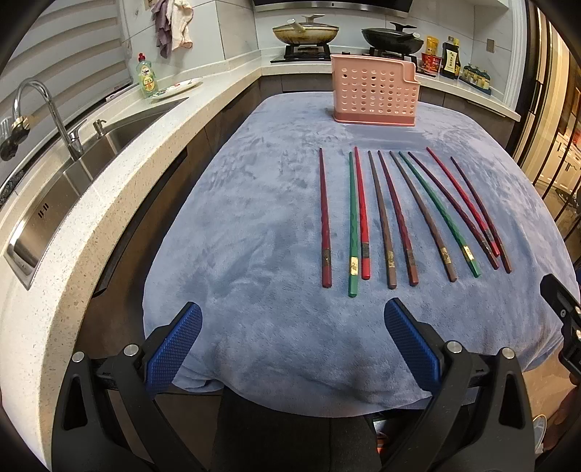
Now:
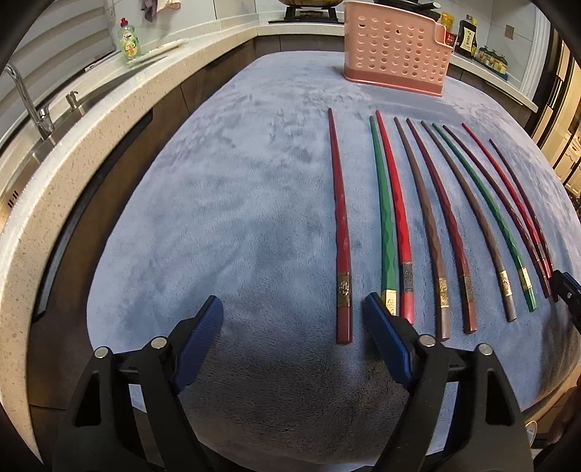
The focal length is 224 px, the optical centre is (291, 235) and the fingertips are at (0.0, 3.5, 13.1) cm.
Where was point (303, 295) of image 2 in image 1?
[302, 262]
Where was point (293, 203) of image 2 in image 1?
[295, 213]
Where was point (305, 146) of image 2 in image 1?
[303, 177]
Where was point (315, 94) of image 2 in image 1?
[310, 137]
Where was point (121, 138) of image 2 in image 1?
[164, 171]
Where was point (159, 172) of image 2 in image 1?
[201, 194]
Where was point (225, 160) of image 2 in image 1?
[250, 187]
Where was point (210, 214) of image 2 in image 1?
[243, 221]
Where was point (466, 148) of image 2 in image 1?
[424, 168]
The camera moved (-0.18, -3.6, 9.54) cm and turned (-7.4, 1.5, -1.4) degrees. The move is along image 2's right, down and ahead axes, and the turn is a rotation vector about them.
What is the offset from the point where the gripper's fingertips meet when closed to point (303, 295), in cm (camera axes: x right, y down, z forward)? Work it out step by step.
Same point in image 1: (302, 262)
Lens distortion: small
Without the rotation = (302, 262) rotated by (7.4, -1.5, 1.4) degrees = (296, 233)
Disparity in y = 233 − 295 = -62 px
Pixels from centre = 233 − 235 = -2 px
Depth = (focal length × move down − pixels from centre × move ahead) ÷ disparity = (224 × (-3.6) − (-2) × 9.54) ÷ (-62) = (-806.4 − (-19.08)) ÷ (-62) = -787.32 ÷ (-62) = 12.7 cm
Right of the camera = (x − centre x) × depth ÷ focal length = (303 − 291) × 12.7 ÷ 224 = 0.7 cm
Down from the camera = (y − centre y) × depth ÷ focal length = (295 − 235) × 12.7 ÷ 224 = 3.4 cm
Offset = (right, down, depth) − fingertips = (0.7, 3.4, 12.7) − (0.0, 3.5, 13.1) = (0.7, -0.1, -0.4) cm
Between the fingers? yes
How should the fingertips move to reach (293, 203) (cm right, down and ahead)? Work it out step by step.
Same point in image 1: (295, 213)
Lens distortion: small
Without the rotation = (295, 213) rotated by (7.4, -1.5, 1.4) degrees = (290, 183)
Disparity in y = 183 − 203 = -20 px
Pixels from centre = 183 − 235 = -52 px
Depth = (focal length × move down − pixels from centre × move ahead) ÷ disparity = (224 × (-3.6) − (-52) × 9.54) ÷ (-20) = (-806.4 − (-496.08)) ÷ (-20) = -310.32 ÷ (-20) = 15.5 cm
Right of the camera = (x − centre x) × depth ÷ focal length = (293 − 291) × 15.5 ÷ 224 = 0.1 cm
Down from the camera = (y − centre y) × depth ÷ focal length = (203 − 235) × 15.5 ÷ 224 = -2.2 cm
Offset = (right, down, depth) − fingertips = (0.1, -2.2, 15.5) − (0.0, 3.5, 13.1) = (0.1, -5.7, 2.4) cm
Between the fingers? no
